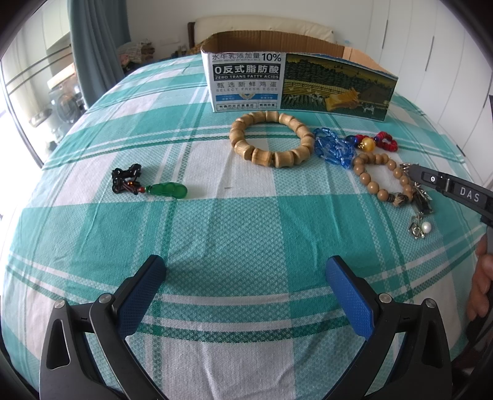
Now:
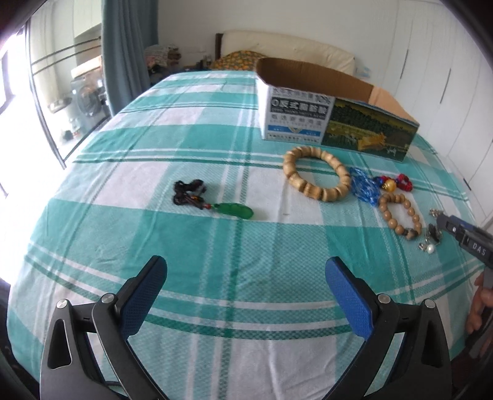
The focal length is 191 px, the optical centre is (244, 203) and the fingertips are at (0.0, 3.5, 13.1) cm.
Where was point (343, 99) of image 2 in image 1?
[296, 53]
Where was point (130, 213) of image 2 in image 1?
[79, 209]
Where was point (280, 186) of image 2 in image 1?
[225, 157]
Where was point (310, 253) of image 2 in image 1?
[256, 231]
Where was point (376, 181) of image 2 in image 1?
[350, 140]
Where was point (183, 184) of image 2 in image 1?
[122, 172]
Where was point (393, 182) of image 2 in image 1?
[371, 140]
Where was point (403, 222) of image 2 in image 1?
[388, 186]
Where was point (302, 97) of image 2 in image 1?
[247, 58]
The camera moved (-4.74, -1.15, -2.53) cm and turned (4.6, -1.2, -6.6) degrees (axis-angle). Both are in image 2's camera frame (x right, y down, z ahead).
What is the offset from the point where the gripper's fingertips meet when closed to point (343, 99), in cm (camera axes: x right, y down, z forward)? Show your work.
In image 1: (296, 53)
Lens distortion: too large to triangulate
Depth: about 19.3 cm
Right of the camera: about 12.7 cm
Down from the camera: about -13.3 cm
From the fingertips = (right, down, depth) - fingertips = (12.7, -13.3, 19.3) - (0.0, 3.5, 13.1) = (12.7, -16.8, 6.2) cm
Would the fingertips close on that exact spot? no
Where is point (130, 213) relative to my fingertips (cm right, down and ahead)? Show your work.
In image 1: (79, 209)
Lens distortion: too large to triangulate
Depth: about 16.2 cm
Right of the camera: about -11.1 cm
Down from the camera: about 0.9 cm
From the fingertips = (right, down, depth) - fingertips = (-11.1, 0.9, 16.2) - (0.0, 3.5, 13.1) = (-11.1, -2.6, 3.1) cm
Would the fingertips close on that exact spot? no
